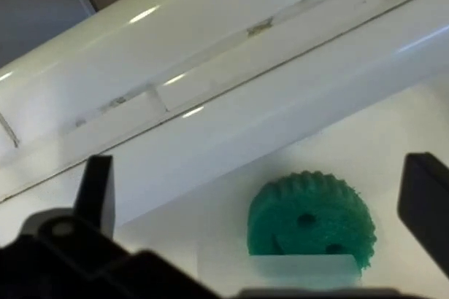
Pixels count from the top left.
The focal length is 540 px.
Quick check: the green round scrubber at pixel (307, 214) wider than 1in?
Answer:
yes
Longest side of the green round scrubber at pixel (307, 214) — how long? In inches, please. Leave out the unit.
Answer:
3.7
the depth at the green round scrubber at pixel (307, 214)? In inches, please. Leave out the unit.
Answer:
16.6
